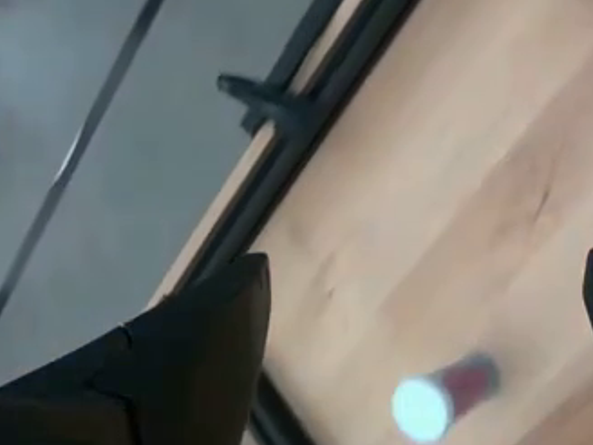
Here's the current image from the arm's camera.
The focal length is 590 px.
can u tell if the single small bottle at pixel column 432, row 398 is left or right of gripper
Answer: right
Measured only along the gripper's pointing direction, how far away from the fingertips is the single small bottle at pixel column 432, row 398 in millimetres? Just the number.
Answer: 96
